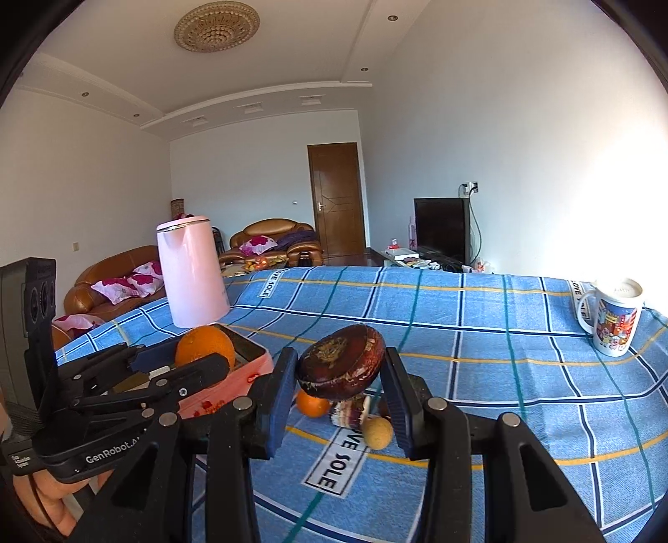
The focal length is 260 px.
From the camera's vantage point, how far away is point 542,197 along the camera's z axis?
0.910 metres

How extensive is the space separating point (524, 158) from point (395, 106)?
2.013 m

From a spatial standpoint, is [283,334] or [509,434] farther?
[283,334]

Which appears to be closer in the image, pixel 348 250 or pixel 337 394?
pixel 337 394

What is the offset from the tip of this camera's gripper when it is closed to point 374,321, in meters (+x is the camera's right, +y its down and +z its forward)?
(0.058, 0.017, 0.276)

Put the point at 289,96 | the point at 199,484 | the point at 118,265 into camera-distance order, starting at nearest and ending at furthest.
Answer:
the point at 199,484, the point at 118,265, the point at 289,96

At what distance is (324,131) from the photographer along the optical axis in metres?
3.885

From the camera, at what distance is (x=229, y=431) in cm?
6.2

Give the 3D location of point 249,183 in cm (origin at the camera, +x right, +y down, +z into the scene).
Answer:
(-150.3, -177.0, 394.5)

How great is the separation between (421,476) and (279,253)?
11.053ft

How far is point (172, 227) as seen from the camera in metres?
0.402

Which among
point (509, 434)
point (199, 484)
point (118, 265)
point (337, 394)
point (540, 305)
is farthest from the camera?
point (118, 265)

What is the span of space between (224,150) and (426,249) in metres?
3.801

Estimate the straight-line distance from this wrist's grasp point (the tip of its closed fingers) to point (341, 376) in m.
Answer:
0.032

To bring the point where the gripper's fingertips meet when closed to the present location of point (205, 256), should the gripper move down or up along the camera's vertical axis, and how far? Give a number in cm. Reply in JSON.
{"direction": "up", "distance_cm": 9.9}

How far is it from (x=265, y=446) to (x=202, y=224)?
0.482m

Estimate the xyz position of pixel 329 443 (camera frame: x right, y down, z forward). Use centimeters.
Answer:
(-0.7, 13.6, 19.5)

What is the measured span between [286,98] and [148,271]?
3139mm

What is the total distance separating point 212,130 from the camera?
354.5 cm

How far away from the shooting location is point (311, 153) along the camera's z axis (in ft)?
13.152

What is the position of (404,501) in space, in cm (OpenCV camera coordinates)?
(4.8, 15.3, 13.2)

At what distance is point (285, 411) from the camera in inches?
3.37

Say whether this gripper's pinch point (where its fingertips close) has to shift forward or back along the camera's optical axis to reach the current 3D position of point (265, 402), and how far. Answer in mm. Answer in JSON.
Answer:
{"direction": "back", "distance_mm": 51}

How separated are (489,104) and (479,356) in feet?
5.204

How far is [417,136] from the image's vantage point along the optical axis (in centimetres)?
207.4

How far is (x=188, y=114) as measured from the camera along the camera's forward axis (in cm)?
278.6

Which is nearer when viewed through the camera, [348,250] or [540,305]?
[540,305]
